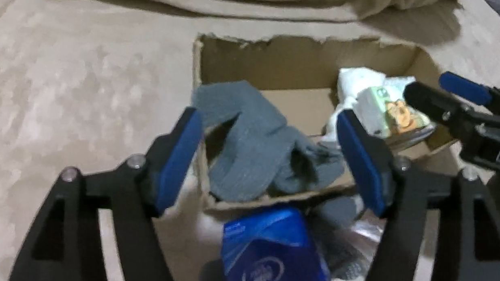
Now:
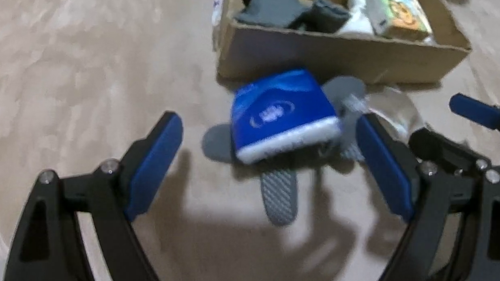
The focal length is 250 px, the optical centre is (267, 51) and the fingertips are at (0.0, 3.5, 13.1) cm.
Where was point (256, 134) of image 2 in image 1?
out of view
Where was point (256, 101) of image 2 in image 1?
[246, 251]
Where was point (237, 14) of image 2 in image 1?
[213, 185]
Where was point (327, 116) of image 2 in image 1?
out of view
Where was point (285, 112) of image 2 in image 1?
[274, 275]
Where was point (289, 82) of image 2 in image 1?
[278, 230]
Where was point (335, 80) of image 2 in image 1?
[325, 205]
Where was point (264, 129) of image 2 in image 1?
out of view
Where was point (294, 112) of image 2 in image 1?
[283, 274]
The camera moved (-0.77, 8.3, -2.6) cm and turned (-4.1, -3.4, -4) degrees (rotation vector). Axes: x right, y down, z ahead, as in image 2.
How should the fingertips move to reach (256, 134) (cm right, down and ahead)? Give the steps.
Same point in image 1: out of view, so can't triangulate
Depth by eye ≈ 12.1 cm
Right of the camera ≈ -0.5 cm
Down from the camera ≈ 4.2 cm
Offset = (right, down, depth) - fingertips = (-0.5, 4.2, 12.1) - (0.0, 3.5, 13.1) = (-0.5, 0.7, -1.0) cm
Would the fingertips close on that exact spot? yes
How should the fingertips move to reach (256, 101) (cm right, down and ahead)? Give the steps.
Same point in image 1: (246, 251)
Lens distortion: too large to triangulate
Depth by eye ≈ 14.7 cm
Right of the camera = (x - centre x) · depth / focal length = (256 - 267) · 14.7 / 250 = -0.6 cm
Down from the camera = (y - centre y) · depth / focal length = (101 - 51) · 14.7 / 250 = 2.9 cm
Offset = (right, down, depth) - fingertips = (-0.6, 2.9, 14.7) - (0.0, 3.5, 13.1) = (-0.6, -0.6, 1.6) cm
Would the fingertips close on that exact spot? no
